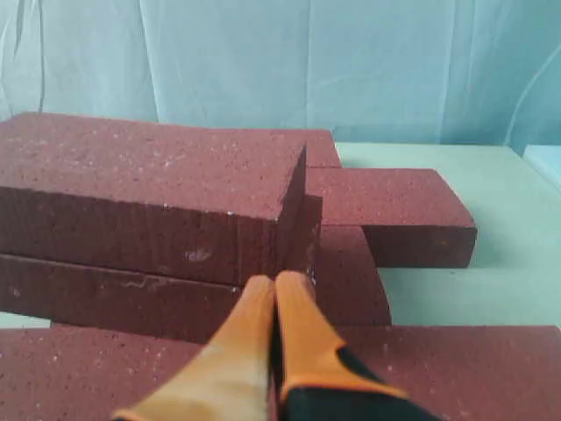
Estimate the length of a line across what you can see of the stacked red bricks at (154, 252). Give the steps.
Physical size ≈ 14.9 cm
Endpoints: (149, 333), (163, 125)
Size in pixels = √((163 − 149)² + (333 − 125)²) = 208 px
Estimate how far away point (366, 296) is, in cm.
32.5
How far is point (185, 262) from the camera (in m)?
0.251
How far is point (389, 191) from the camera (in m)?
0.463
